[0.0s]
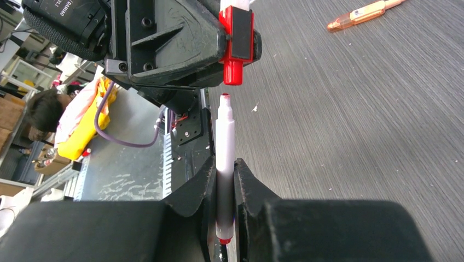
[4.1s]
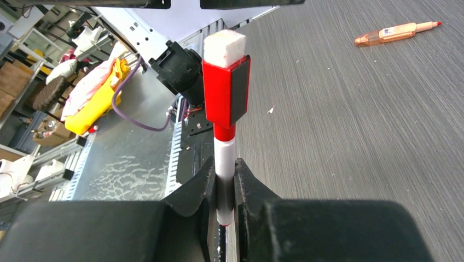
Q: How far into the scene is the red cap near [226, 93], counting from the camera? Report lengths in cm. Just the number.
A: 7.4
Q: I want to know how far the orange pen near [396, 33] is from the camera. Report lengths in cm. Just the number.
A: 37.7
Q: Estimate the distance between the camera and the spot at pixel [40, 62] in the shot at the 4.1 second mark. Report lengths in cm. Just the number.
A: 389.0
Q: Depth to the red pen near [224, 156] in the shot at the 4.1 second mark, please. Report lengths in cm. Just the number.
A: 10.3
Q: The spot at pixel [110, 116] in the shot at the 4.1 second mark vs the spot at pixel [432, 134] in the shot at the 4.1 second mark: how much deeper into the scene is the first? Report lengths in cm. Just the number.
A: 46.4
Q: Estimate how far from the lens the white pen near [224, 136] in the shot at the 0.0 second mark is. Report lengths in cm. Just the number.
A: 10.9
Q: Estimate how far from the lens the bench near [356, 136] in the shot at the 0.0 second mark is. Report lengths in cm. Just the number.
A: 31.5
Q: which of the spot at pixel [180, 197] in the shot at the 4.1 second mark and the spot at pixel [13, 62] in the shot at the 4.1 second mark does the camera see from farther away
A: spot at pixel [13, 62] in the shot at the 4.1 second mark
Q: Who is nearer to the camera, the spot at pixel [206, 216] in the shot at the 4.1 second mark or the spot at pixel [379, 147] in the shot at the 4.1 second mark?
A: spot at pixel [206, 216] in the shot at the 4.1 second mark
